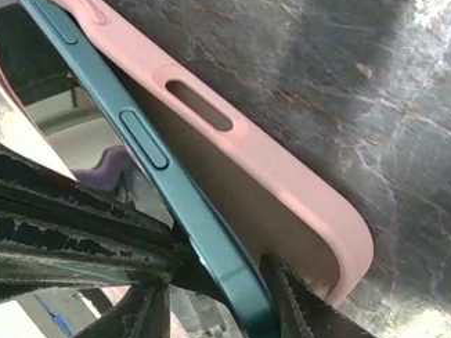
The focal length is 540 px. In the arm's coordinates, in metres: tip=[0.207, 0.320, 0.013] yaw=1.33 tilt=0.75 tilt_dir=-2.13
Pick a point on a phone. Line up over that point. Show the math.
Phone: at (240, 272)
Going straight down, the gripper lands at: (253, 244)
Error right in the picture ≈ 0.022 m (measured parallel to the ground, though from here the point appears left of the landing spot)
Error up in the picture ≈ 0.028 m (measured parallel to the ground, though from here the point appears below the landing spot)
Picture right, in the arm's axes = (cos(yaw), sin(yaw)) = (cos(1.33), sin(1.33)) = (0.238, 0.971)
Picture up, in the arm's axes = (-sin(yaw), cos(yaw)) = (-0.971, 0.238)
Move = error right · picture right + error up · picture up = 0.022 · (0.238, 0.971) + 0.028 · (-0.971, 0.238) = (-0.022, 0.028) m
Goal = tip + move = (0.207, 0.320) + (-0.022, 0.028) = (0.185, 0.348) m
Length of the move = √((-0.022)² + 0.028²) = 0.036 m
Already lined up (within 0.02 m)? 0.036 ≥ 0.02, so no
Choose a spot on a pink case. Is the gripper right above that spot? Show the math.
Pink case: at (310, 225)
Going straight down, the gripper lands at: (253, 244)
Error right in the picture ≈ 0.025 m
Error up in the picture ≈ 0.031 m
Picture right, in the arm's axes = (cos(yaw), sin(yaw)) = (cos(1.33), sin(1.33)) = (0.238, 0.971)
Picture up, in the arm's axes = (-sin(yaw), cos(yaw)) = (-0.971, 0.238)
Move = error right · picture right + error up · picture up = 0.025 · (0.238, 0.971) + 0.031 · (-0.971, 0.238) = (-0.024, 0.032) m
Goal = tip + move = (0.207, 0.320) + (-0.024, 0.032) = (0.183, 0.352) m
Length of the move = √((-0.024)² + 0.032²) = 0.040 m
Lined up (within 0.02 m)? 0.040 ≥ 0.02, so no
